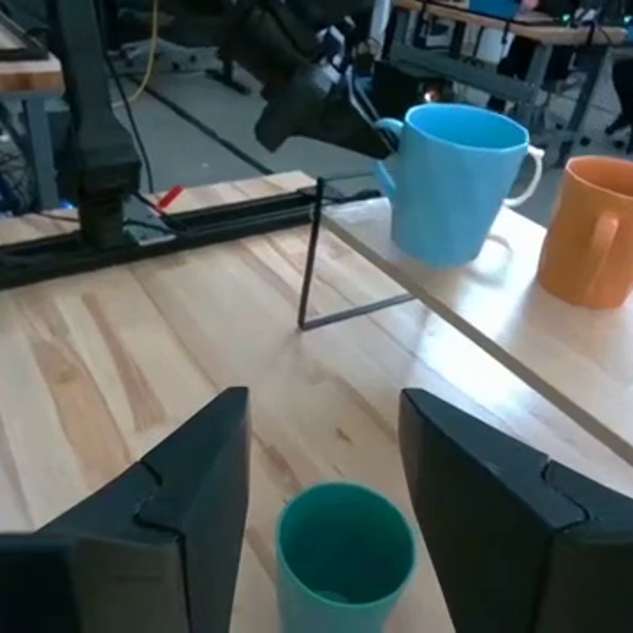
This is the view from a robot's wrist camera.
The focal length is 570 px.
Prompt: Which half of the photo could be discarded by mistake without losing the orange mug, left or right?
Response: left

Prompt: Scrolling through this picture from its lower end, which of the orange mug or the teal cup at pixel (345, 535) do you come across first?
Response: the teal cup

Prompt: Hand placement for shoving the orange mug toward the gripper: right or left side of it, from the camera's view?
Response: right

